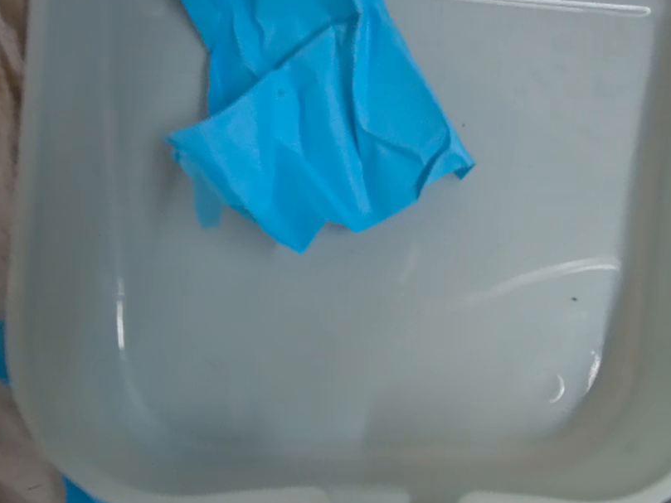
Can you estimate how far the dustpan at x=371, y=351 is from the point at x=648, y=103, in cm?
7.9 centimetres.
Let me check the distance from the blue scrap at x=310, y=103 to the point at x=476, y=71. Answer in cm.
3.9 centimetres.
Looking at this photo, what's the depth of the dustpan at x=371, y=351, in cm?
11.6 centimetres.
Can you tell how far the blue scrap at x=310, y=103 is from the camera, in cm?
10.7 centimetres.
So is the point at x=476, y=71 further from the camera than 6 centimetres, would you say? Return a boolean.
True
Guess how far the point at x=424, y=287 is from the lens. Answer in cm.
11.9 centimetres.
